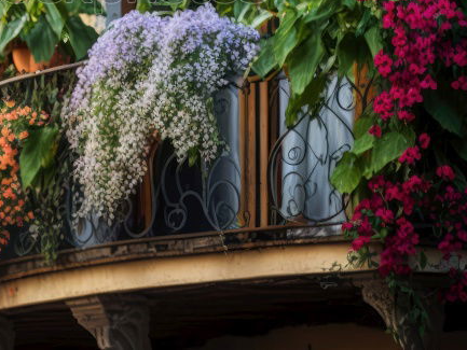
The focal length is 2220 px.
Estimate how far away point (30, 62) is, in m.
10.34
